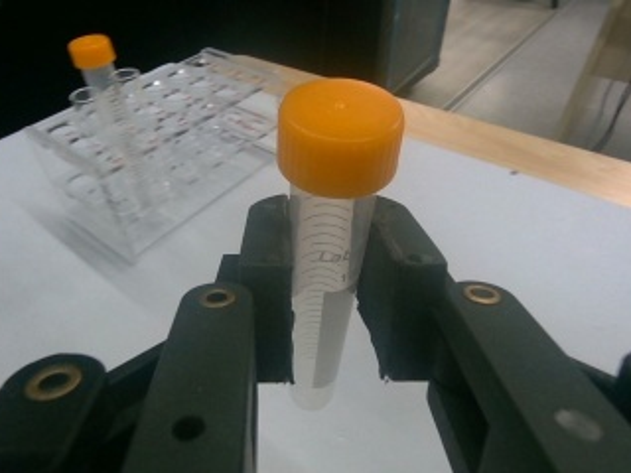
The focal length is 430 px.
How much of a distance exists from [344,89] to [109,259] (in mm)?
254

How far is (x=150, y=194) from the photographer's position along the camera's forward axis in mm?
269

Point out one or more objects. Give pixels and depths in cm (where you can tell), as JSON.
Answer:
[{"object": "orange cap", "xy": [340, 138], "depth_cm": 5.8}, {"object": "clear plastic rack", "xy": [162, 148]}]

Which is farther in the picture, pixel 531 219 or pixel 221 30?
pixel 221 30

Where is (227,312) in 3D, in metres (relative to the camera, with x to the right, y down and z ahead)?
(-0.014, 0.012, 0.067)

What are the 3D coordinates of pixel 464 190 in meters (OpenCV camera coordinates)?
(0.110, -0.034, 0.325)

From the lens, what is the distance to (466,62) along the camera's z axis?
7.067ft

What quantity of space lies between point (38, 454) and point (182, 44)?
4.486ft

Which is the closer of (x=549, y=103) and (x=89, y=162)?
(x=89, y=162)

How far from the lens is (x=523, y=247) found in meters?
0.282

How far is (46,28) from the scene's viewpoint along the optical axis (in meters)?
0.802

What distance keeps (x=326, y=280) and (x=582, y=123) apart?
1.776 metres

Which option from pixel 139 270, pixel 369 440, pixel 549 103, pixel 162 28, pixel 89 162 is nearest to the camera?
pixel 369 440

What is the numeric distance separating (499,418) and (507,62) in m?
2.456

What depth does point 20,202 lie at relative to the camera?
317 mm

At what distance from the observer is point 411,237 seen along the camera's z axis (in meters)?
0.084

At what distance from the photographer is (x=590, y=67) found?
4.183 ft

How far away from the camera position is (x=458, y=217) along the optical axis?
303mm
